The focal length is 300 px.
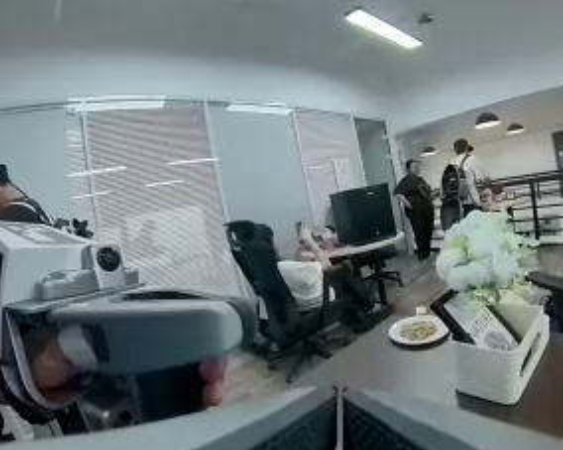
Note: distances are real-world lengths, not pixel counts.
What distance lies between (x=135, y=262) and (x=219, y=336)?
266.7 cm

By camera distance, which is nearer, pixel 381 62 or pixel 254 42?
pixel 254 42

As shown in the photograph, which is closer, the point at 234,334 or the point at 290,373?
the point at 234,334

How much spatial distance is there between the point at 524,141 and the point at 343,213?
3578mm

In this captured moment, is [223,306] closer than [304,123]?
Yes

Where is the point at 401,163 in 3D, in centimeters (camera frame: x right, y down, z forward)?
(192.3, -103.3, 456.6)

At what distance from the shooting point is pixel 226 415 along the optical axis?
8.2cm

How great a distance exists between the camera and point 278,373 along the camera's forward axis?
7.013 ft

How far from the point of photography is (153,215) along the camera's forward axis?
261.7 centimetres

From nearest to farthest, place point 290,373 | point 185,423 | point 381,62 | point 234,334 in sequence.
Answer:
point 185,423 → point 234,334 → point 290,373 → point 381,62

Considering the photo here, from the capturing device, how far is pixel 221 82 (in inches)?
121.21

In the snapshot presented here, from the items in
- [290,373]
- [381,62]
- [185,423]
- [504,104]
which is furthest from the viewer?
[381,62]

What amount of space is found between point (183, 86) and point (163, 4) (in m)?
0.880

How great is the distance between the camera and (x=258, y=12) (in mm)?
3171

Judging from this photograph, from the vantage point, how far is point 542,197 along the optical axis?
3247mm

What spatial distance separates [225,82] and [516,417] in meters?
3.472

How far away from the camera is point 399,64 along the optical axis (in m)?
4.394

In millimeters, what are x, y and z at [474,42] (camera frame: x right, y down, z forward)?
(2607, -2679, 3337)

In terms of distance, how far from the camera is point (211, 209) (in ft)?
9.534

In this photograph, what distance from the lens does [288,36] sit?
11.701 ft

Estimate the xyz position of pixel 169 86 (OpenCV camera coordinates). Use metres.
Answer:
(-1.109, -1.330, 2.782)

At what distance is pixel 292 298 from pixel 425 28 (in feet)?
14.016

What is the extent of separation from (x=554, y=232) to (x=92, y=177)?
17.582 feet
